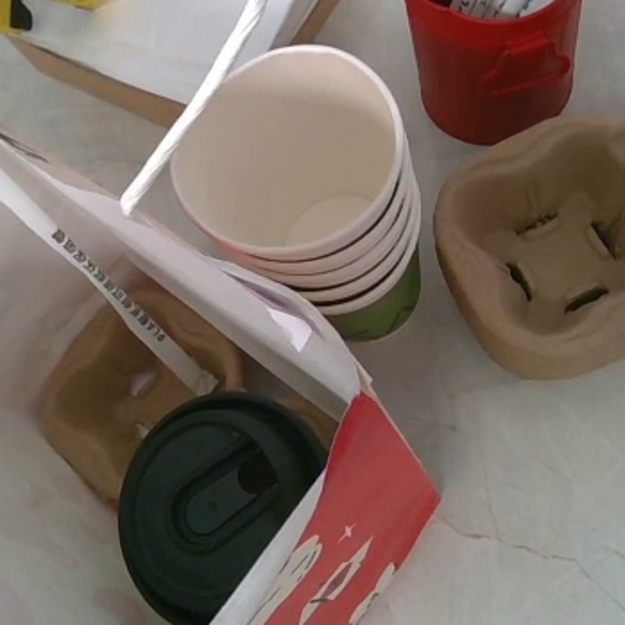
After swapping the positions of the black-lidded cup near column 217, row 505 and the brown pulp carrier near column 99, row 394 in an editor, which side of the brown pulp carrier near column 99, row 394 is the black-lidded cup near column 217, row 505 on, right or left?
Left
To start with the leftmost of the two items in the image, which should the arm pick up, the brown pulp carrier near column 99, row 394 or the black-lidded cup near column 217, row 505?
The brown pulp carrier
Turn the image a quarter turn anticlockwise: which of the brown pulp carrier near column 99, row 394 or the black-lidded cup near column 217, row 505 is then nearer the right-hand edge?
The black-lidded cup
If someone said the black-lidded cup near column 217, row 505 is nearer the camera than the brown pulp carrier near column 99, row 394, would they be wrong or right?
Right
